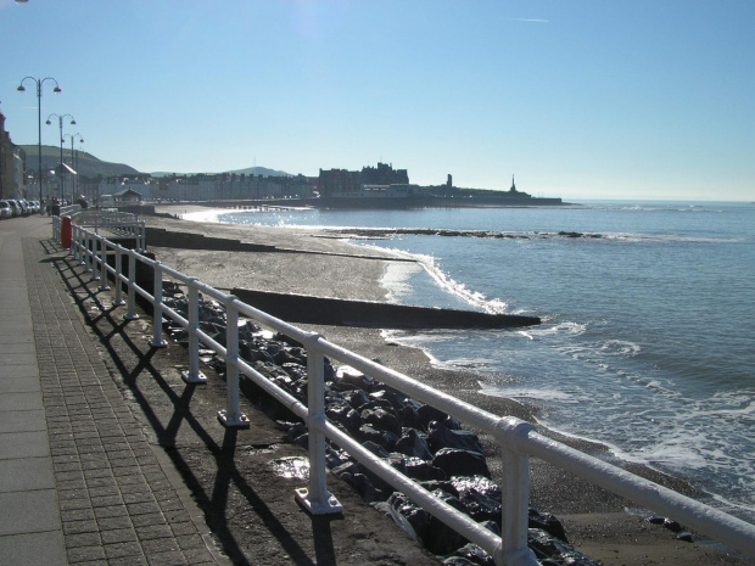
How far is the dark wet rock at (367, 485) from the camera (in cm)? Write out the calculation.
Edge pixels: (345, 471), (382, 501)
True size ≈ 37.0 cm
Apparent size = √((382 - 345)² + (501 - 471)²) = 48 px
Focal length ≈ 770 px
Distance from the camera = focal length · true size / apparent size = 770 · 37.0 / 48 = 593.5 cm
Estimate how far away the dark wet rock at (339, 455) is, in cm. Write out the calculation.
Edge pixels: (325, 457), (349, 457)
True size ≈ 21.8 cm
Apparent size = 349 - 325 = 24 px
Distance from the camera = focal length · true size / apparent size = 770 · 21.8 / 24 = 699.4 cm
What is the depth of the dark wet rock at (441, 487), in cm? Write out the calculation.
Edge pixels: (420, 484), (457, 490)
True size ≈ 30.3 cm
Apparent size = √((457 - 420)² + (490 - 484)²) = 37 px
Distance from the camera = focal length · true size / apparent size = 770 · 30.3 / 37 = 630.6 cm
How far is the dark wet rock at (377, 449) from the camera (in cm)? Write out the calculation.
Edge pixels: (365, 441), (387, 457)
True size ≈ 26.8 cm
Apparent size = √((387 - 365)² + (457 - 441)²) = 27 px
Distance from the camera = focal length · true size / apparent size = 770 · 26.8 / 27 = 764.3 cm
